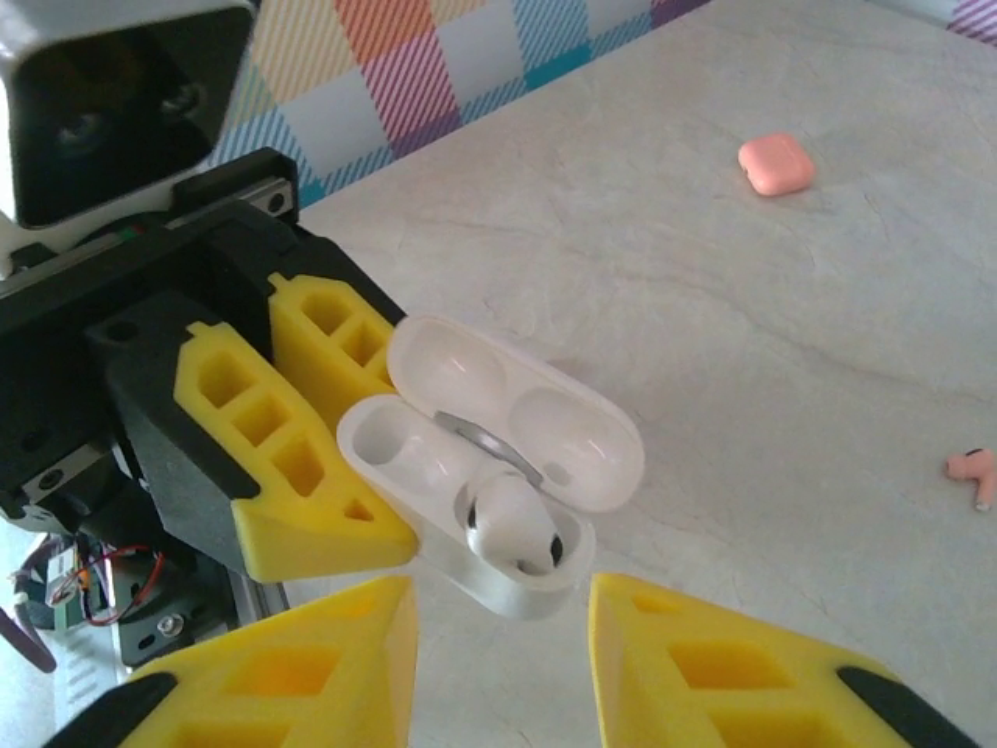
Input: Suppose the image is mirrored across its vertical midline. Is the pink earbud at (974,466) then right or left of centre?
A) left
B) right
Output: A)
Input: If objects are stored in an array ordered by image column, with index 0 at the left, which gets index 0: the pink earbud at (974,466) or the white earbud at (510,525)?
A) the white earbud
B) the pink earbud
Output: A)
